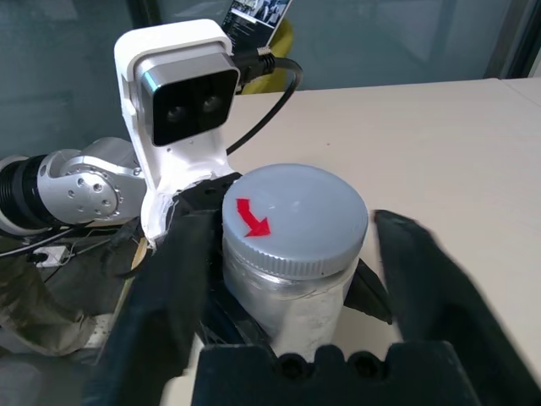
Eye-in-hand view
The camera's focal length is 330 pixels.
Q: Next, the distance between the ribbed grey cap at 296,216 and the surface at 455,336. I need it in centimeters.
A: Just about 6.1 cm.
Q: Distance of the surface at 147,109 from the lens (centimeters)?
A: Approximately 15.2 cm.
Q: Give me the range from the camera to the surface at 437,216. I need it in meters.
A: Maybe 0.388 m.
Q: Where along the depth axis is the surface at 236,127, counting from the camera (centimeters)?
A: 60.7 cm, roughly.
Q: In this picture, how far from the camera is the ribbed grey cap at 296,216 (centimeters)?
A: About 12.1 cm from the camera.
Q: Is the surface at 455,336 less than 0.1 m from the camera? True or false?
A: true
